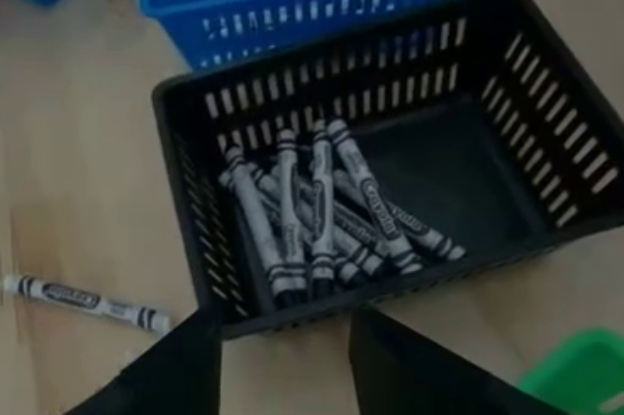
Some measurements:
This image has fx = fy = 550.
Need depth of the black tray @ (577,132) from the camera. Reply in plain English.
From the viewpoint of this photo, the black tray @ (577,132) is 20.2 cm away.

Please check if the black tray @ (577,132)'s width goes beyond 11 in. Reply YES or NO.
NO

